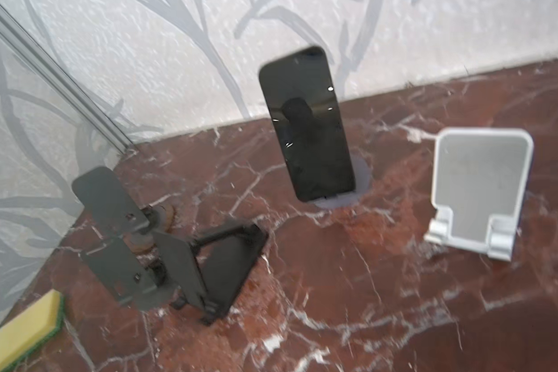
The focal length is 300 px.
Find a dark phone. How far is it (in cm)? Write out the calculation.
Position in the image: (296, 82)
Edge pixels: (276, 133), (340, 116)
Apparent size = sqrt((340 - 276)^2 + (133 - 116)^2) = 66 px
Physical size ≈ 7.0 cm
Depth = focal length * physical size / apparent size = 300 * 7.0 / 66 = 31.8 cm
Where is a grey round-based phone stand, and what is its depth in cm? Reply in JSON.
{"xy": [349, 198], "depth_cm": 37.3}
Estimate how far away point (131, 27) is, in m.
0.55
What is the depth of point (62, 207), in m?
0.69
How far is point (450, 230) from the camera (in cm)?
27.9
